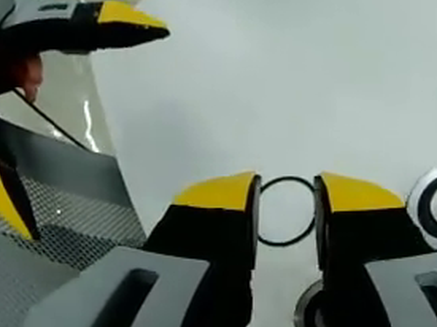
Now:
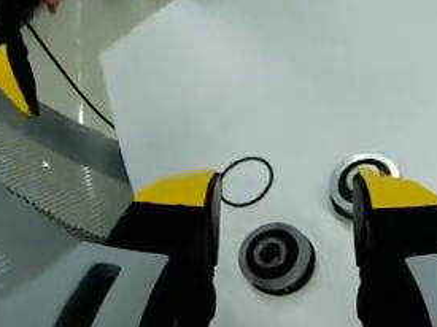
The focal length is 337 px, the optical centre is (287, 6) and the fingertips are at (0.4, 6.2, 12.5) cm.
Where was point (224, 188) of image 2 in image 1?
[261, 214]
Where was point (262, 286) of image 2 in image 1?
out of view
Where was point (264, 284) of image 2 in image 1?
out of view
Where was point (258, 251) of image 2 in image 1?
[320, 315]
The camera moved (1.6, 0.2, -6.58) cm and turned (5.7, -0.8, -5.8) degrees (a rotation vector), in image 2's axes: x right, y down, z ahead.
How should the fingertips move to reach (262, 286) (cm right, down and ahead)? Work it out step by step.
In image 1: out of view, so can't triangulate
Estimated depth ≈ 13.4 cm
Right of the camera ≈ -1.3 cm
Down from the camera ≈ 15.1 cm
Offset = (right, down, depth) − fingertips = (-1.3, 15.1, 13.4) − (0.4, 6.2, 12.5) = (-1.7, 8.9, 0.9) cm
Would the fingertips close on that exact spot? no
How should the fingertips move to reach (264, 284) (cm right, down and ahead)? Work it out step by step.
In image 1: out of view, so can't triangulate
Estimated depth ≈ 13.4 cm
Right of the camera ≈ -1.2 cm
Down from the camera ≈ 14.9 cm
Offset = (right, down, depth) − fingertips = (-1.2, 14.9, 13.4) − (0.4, 6.2, 12.5) = (-1.6, 8.7, 0.9) cm
Would the fingertips close on that exact spot? no
